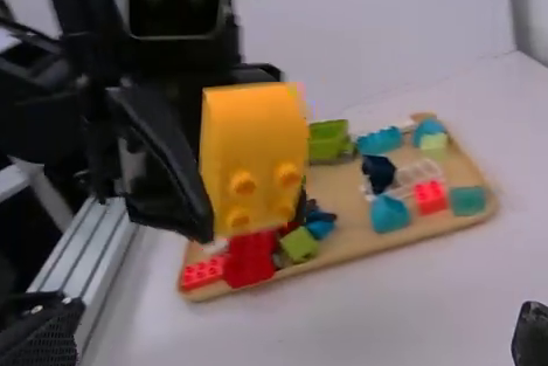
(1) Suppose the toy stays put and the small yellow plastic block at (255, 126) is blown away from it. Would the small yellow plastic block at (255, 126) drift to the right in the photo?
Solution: no
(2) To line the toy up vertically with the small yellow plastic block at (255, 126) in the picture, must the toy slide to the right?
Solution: no
